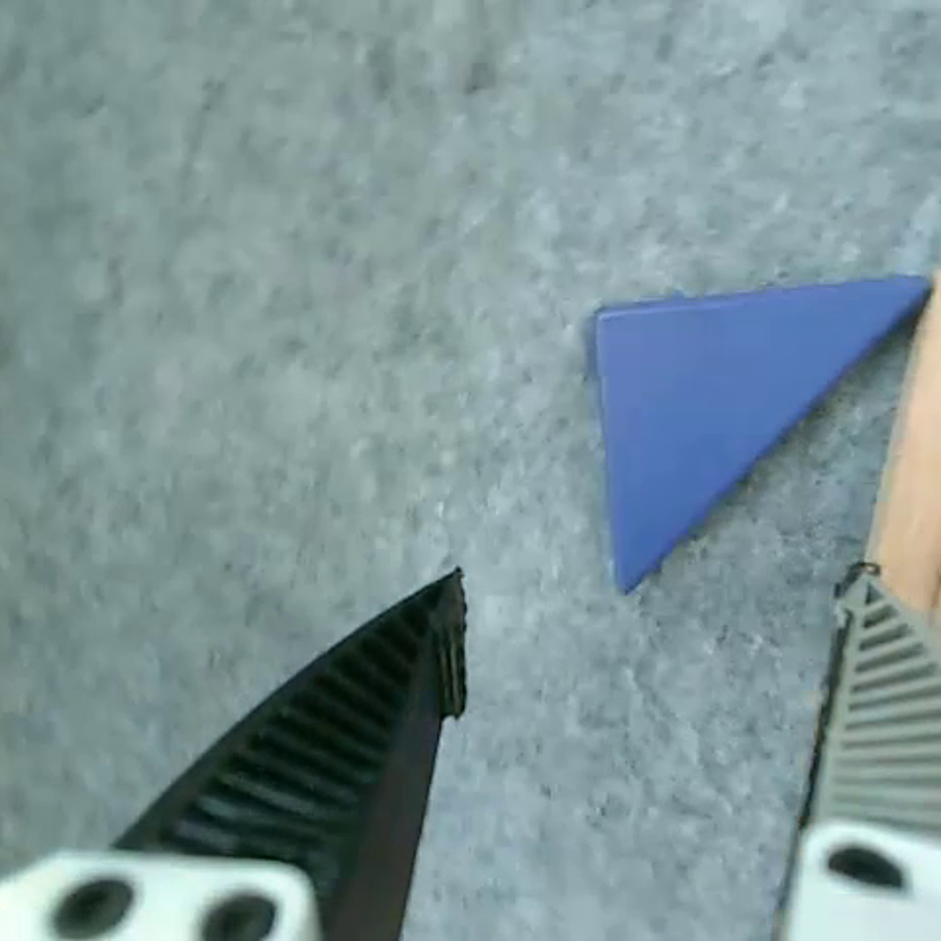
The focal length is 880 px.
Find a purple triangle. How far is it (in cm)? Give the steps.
Position in the image: (704, 377)
Endpoints: (646, 302), (778, 438)
Size in pixels = √((778 - 646)² + (438 - 302)²) = 190 px
Real size ≈ 2.8 cm
Distance = focal length × real size / size in pixels = 880 × 2.8 / 190 = 13.0 cm
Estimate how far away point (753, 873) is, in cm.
16.2
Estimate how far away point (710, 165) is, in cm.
13.4
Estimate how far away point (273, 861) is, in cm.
8.0
